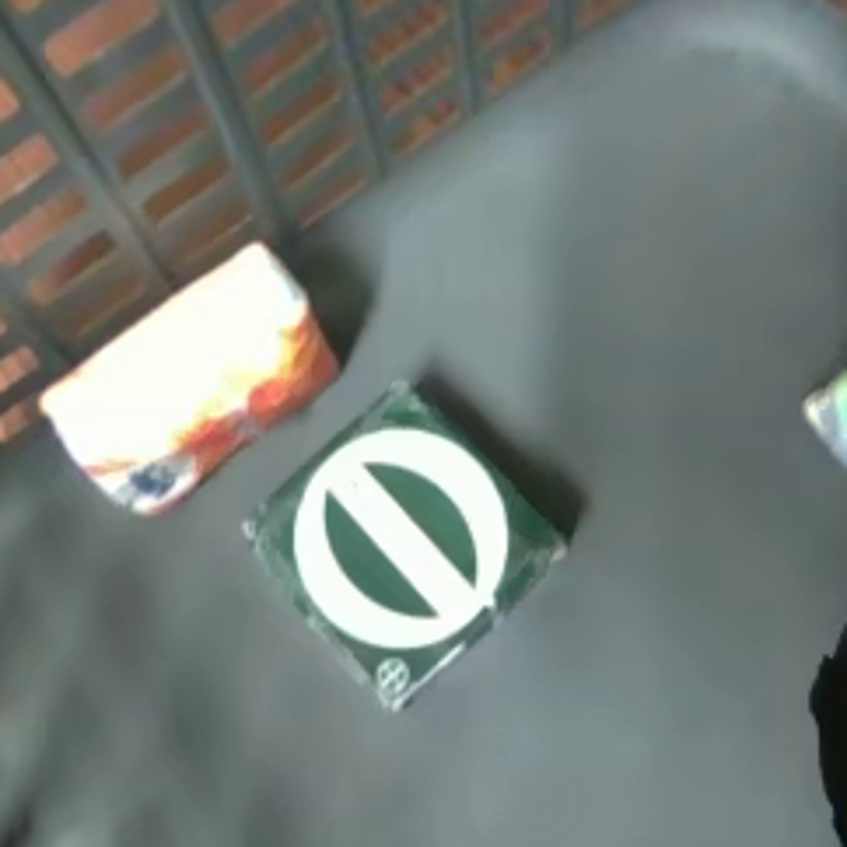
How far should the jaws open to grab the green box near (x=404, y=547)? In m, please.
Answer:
roughly 0.062 m
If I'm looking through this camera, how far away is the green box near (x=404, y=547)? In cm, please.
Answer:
roughly 29.9 cm
